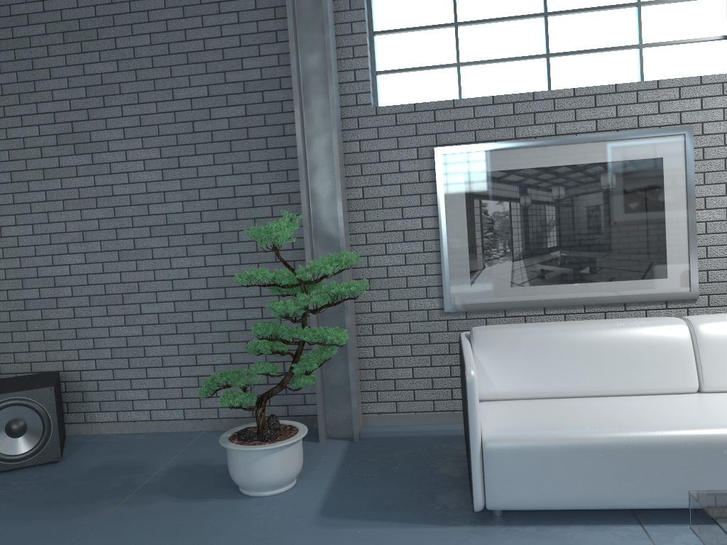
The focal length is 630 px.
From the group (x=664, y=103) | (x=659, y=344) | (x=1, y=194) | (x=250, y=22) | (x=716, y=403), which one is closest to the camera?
(x=716, y=403)

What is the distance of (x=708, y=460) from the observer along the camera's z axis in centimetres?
244

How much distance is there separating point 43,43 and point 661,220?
4.04m

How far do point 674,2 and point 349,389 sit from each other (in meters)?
3.06

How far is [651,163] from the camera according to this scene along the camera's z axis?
3.69 m

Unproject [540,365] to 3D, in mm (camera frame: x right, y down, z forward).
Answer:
(868, 454, 3084)

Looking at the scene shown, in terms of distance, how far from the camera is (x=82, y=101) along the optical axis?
411 cm

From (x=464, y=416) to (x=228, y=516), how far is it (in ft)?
3.79

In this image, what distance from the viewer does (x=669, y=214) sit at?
3.69m

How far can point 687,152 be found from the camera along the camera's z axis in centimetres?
365

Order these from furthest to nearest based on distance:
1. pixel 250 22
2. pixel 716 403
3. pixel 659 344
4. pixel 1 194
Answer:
1. pixel 1 194
2. pixel 250 22
3. pixel 659 344
4. pixel 716 403

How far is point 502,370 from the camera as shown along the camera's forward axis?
3104mm

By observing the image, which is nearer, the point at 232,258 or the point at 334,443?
the point at 334,443

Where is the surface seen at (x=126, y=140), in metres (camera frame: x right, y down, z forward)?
(-1.54, -0.86, 4.09)

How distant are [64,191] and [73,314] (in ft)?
2.69

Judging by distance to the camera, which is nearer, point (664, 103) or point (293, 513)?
point (293, 513)

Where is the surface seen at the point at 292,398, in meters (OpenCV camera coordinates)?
(-0.46, 0.82, 4.08)

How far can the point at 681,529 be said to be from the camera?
96.3 inches

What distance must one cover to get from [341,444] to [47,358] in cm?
213

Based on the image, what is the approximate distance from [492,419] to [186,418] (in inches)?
89.3

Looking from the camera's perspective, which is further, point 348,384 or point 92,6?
point 92,6

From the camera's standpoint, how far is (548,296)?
3.82m

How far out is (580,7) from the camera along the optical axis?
3.87 m
